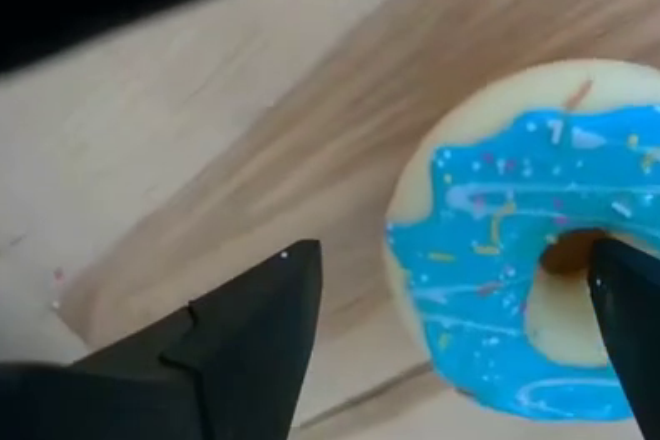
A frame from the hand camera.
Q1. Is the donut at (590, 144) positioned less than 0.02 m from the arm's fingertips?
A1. no

